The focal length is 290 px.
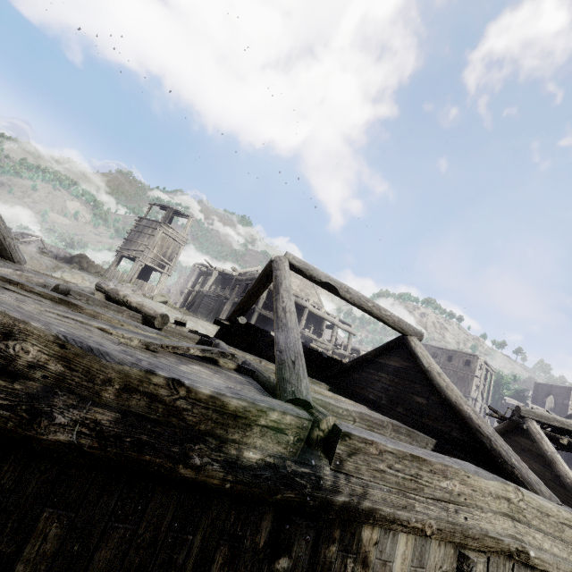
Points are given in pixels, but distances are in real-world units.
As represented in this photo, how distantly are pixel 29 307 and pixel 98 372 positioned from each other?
1571mm

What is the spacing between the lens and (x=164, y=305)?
741 inches

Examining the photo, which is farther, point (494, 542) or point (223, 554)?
point (494, 542)

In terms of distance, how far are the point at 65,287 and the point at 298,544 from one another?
26.2 ft

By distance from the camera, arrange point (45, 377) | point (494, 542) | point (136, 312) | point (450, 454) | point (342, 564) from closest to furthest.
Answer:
point (45, 377) < point (342, 564) < point (494, 542) < point (450, 454) < point (136, 312)

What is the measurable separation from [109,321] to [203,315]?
1054 inches

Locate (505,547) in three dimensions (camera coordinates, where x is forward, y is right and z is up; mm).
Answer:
(3551, 2724, -3246)

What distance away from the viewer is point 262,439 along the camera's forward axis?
2773mm

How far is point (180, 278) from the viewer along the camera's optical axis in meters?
64.6

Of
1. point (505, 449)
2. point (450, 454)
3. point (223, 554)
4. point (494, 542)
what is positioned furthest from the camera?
point (450, 454)

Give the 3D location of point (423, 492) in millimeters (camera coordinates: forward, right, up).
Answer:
(3285, 1576, -2377)

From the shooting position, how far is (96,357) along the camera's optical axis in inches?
94.3

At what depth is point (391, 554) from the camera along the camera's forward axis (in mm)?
3078

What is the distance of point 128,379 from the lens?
2.45 metres

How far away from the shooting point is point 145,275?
96.0 feet

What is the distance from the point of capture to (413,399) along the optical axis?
7.65 metres

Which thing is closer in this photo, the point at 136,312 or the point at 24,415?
the point at 24,415

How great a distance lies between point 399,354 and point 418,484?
6.02 metres

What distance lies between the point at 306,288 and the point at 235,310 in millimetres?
18892

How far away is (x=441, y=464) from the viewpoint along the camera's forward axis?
3.44 metres

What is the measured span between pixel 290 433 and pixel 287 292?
3.38 m

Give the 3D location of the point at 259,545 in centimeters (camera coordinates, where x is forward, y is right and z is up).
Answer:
(265, -24, -241)

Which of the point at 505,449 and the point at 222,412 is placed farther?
the point at 505,449
